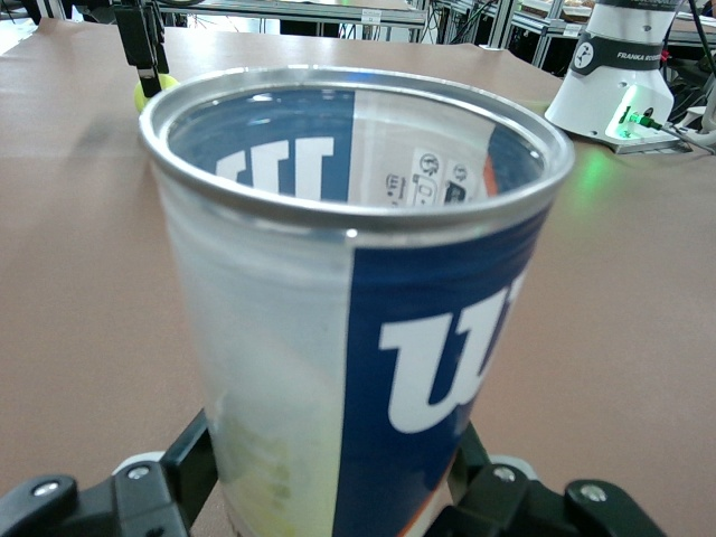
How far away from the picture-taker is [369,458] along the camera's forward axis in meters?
0.10

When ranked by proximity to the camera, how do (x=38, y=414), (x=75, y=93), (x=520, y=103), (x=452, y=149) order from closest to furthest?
(x=452, y=149) → (x=38, y=414) → (x=75, y=93) → (x=520, y=103)

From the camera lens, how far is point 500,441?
0.26 meters

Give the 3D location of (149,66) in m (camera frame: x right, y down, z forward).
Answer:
(-0.241, -0.235, 0.489)

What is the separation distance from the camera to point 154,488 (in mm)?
103

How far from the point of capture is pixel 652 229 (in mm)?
492

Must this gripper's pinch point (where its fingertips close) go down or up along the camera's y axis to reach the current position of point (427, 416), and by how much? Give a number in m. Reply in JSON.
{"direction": "up", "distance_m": 0.031}

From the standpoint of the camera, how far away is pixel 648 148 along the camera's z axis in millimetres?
692

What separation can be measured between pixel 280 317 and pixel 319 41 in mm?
1261

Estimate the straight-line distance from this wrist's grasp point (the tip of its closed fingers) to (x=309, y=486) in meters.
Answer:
0.06

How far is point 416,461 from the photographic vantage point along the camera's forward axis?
0.339 feet

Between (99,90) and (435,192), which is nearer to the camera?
(435,192)

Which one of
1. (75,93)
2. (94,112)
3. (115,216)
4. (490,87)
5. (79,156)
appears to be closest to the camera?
(115,216)

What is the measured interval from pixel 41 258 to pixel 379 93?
0.35m

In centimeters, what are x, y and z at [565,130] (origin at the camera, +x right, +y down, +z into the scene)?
(34.2, -24.0, 72.3)

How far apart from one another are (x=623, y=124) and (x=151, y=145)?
773 mm

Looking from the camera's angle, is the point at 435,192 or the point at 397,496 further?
the point at 435,192

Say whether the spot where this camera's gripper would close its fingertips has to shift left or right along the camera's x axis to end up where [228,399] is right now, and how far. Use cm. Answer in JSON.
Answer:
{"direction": "left", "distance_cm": 2.1}

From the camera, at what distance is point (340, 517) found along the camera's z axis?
0.357ft

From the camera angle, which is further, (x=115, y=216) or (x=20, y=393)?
(x=115, y=216)

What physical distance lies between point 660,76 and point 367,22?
56.29 inches

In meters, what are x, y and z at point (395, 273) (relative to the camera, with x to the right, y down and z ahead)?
(0.006, 0.000, 0.073)

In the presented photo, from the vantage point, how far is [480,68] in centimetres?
108.3

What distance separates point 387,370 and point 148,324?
276 millimetres

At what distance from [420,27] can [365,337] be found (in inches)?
81.77

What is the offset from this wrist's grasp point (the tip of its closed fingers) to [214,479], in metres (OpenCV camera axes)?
(-0.038, 0.006, -0.022)

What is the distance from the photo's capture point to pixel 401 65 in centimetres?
102.5
